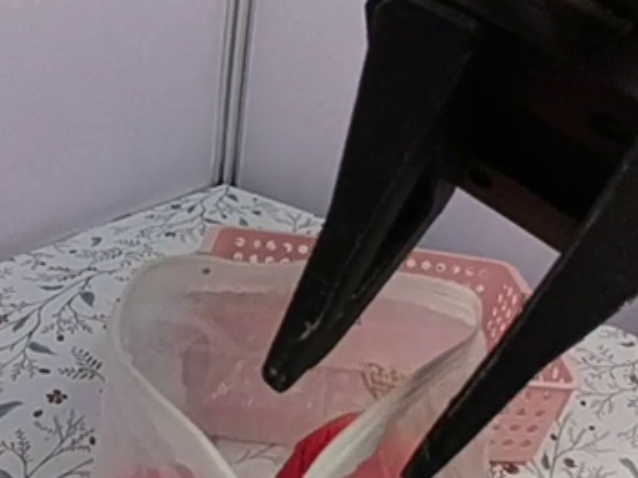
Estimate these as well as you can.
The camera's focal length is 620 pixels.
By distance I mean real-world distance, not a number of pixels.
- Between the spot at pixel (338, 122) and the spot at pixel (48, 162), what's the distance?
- 0.407 m
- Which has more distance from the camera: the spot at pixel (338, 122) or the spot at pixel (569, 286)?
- the spot at pixel (338, 122)
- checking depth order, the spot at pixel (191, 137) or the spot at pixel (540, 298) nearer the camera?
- the spot at pixel (540, 298)
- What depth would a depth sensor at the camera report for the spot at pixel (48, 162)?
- 0.662 m
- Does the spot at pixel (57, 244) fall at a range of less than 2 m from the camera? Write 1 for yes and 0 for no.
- 1
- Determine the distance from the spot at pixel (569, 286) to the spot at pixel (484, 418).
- 0.028 m
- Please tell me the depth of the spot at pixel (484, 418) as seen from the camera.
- 0.104 m
